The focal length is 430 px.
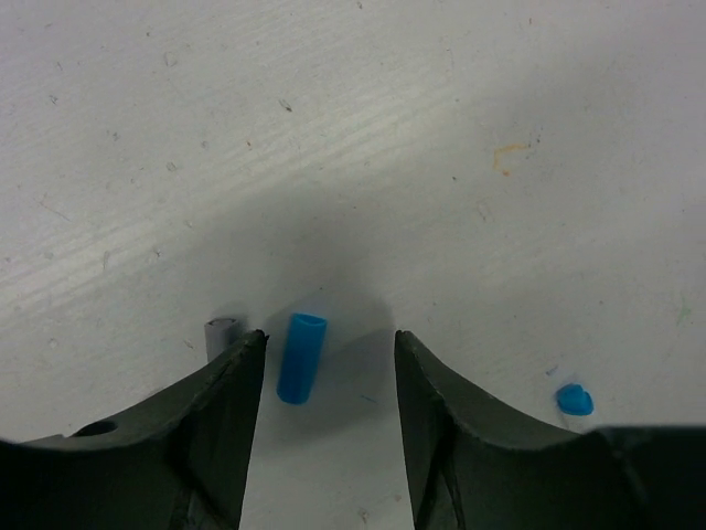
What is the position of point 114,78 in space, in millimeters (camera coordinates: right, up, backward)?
(-80, 61, -138)

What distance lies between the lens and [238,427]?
0.111 meters

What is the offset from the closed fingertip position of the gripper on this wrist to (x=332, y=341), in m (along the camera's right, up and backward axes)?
(-0.002, -0.003, -0.011)

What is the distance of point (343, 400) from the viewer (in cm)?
16.3

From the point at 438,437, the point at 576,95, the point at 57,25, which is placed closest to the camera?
the point at 438,437

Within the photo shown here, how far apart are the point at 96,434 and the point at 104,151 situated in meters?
0.103

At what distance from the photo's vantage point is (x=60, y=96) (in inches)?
5.36

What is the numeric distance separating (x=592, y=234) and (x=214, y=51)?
0.153 m

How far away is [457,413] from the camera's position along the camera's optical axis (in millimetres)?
82

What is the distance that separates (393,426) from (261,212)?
0.312 feet

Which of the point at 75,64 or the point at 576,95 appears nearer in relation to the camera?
the point at 75,64

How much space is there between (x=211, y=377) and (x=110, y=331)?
6.7cm

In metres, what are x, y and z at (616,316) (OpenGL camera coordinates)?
(0.104, -0.019, -0.174)

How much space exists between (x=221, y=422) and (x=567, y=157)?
0.149 meters

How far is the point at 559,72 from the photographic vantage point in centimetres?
15.7

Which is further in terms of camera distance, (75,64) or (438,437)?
(75,64)

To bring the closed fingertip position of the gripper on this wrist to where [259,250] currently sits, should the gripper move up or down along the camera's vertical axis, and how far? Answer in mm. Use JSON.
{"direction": "up", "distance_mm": 31}

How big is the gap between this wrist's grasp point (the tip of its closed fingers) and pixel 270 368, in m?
0.029

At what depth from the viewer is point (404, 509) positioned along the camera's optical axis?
0.565ft

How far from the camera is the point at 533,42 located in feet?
0.506

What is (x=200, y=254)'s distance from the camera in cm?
14.8

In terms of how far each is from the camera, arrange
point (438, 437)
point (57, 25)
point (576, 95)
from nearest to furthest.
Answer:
point (438, 437)
point (57, 25)
point (576, 95)

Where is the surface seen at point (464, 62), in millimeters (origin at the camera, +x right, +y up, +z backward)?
(37, 73, -152)

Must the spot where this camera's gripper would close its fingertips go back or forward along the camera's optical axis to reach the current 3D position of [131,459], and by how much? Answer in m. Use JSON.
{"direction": "back", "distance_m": 0.091}

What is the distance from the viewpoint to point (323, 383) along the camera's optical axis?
0.161m

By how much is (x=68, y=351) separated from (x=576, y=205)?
0.192m

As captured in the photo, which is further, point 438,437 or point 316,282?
point 316,282
